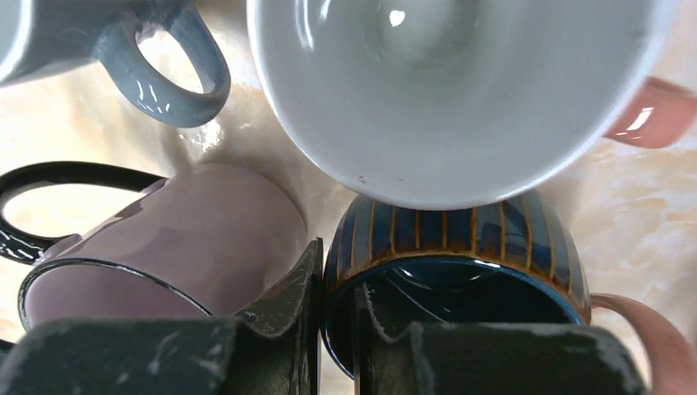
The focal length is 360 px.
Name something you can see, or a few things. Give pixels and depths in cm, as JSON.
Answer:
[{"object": "blue striped mug", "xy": [460, 239], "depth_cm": 8.8}]

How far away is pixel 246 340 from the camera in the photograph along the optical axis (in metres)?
0.039

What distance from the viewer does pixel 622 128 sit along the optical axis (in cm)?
7.9

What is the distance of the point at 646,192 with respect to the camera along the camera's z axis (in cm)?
15.4

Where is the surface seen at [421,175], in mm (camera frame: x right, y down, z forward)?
(16, -5, 79)

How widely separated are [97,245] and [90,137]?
10.6 centimetres

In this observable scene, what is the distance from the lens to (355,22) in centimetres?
12.6

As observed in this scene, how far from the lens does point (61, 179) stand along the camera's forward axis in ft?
0.483

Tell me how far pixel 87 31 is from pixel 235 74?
2.96 inches

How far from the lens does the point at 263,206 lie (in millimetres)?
161

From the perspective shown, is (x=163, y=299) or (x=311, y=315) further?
(x=163, y=299)

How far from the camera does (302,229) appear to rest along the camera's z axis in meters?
0.183

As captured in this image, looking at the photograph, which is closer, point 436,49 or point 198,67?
point 198,67

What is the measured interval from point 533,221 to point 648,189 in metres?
0.099

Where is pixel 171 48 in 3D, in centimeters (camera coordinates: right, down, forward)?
(-7.9, -6.7, 15.7)

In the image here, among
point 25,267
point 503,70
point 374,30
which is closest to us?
point 503,70

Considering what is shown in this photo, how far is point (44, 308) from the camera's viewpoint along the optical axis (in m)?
0.127

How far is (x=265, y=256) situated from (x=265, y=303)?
6.6cm
